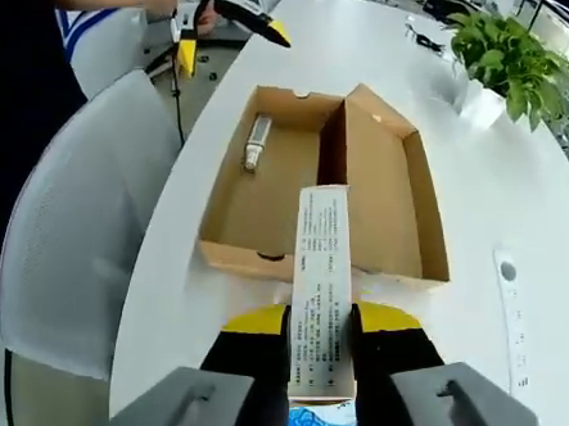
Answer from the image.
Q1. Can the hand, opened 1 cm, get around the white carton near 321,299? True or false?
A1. False

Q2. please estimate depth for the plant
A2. The picture puts the plant at a depth of 44.1 cm.

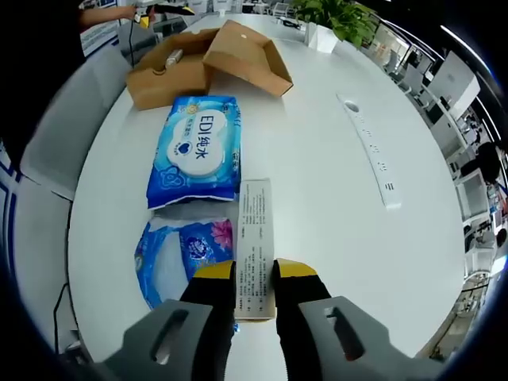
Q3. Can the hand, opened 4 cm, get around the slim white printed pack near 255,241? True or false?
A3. True

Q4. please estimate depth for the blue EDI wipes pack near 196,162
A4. The picture puts the blue EDI wipes pack near 196,162 at a depth of 18.2 cm.

